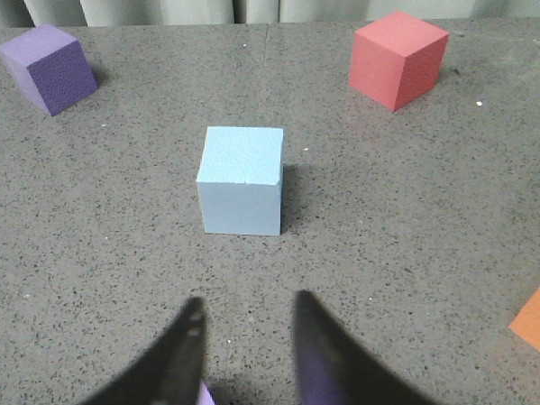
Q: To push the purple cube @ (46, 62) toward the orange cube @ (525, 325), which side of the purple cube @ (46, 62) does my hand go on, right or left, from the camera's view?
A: Left.
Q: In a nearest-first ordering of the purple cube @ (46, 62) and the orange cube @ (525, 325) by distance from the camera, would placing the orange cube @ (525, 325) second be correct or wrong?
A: Wrong.
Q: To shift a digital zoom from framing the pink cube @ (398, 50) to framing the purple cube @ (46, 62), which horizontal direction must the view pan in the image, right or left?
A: Left.
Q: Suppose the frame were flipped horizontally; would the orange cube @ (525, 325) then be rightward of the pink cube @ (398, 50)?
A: No.
